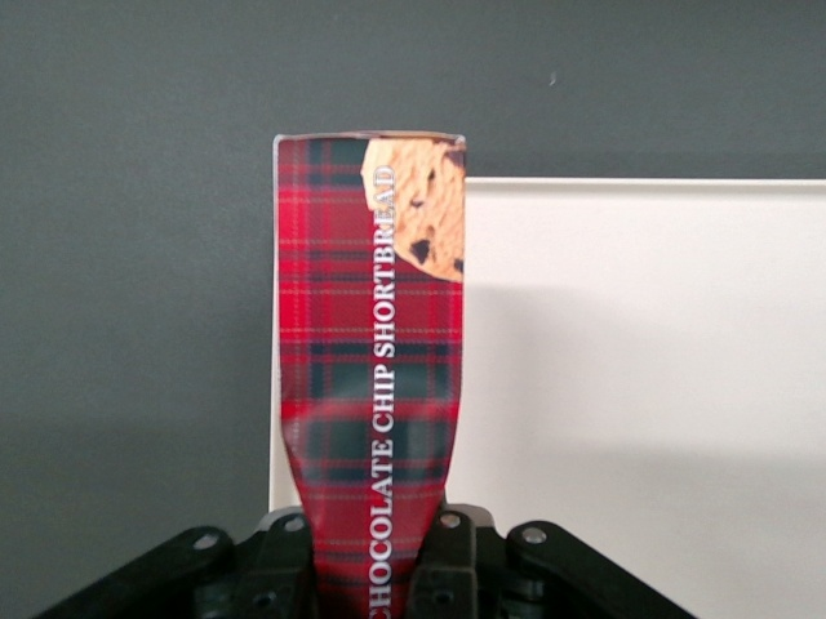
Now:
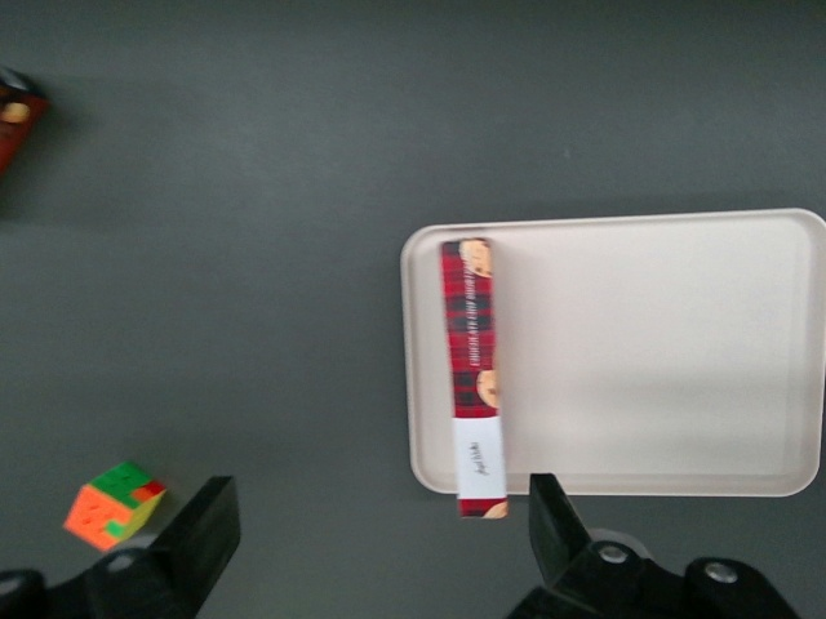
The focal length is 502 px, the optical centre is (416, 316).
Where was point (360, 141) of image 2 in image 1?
[263, 55]
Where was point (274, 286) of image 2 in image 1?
[109, 268]
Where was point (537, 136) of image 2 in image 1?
[529, 64]
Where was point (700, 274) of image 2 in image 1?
[771, 289]
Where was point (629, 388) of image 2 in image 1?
[657, 466]
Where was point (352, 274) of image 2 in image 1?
[233, 255]
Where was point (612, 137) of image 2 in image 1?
[641, 74]
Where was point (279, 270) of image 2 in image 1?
[120, 242]
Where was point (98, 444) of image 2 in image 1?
out of view
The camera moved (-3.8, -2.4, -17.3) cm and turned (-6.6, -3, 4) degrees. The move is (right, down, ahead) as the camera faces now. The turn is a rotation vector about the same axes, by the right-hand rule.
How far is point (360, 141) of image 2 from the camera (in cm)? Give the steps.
In image 1: (263, 55)
Lens distortion: small
With the camera's turn undone = (263, 55) rotated by (6.6, 3, -4) degrees = (261, -7)
Disparity in y = -7 − 141 = -148 px
Pixels from centre = -7 − 316 = -323 px
Depth = (focal length × move down − pixels from centre × move ahead) / disparity = (502 × (-2.4) − (-323) × (-17.3)) / (-148) = (-1204.8 − 5587.9) / (-148) = -6792.7 / (-148) = 45.9 cm
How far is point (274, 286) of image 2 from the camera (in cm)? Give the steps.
In image 1: (109, 268)
Lens distortion: small
With the camera's turn undone = (109, 268) rotated by (6.6, 3, -4) degrees = (135, 232)
Disparity in x = 135 − 274 = -139 px
Pixels from centre = 135 − 416 = -281 px
Depth = (focal length × move right − pixels from centre × move ahead) / disparity = (502 × (-3.8) − (-281) × (-17.3)) / (-139) = (-1907.6 − 4861.3) / (-139) = -6768.9 / (-139) = 48.7 cm
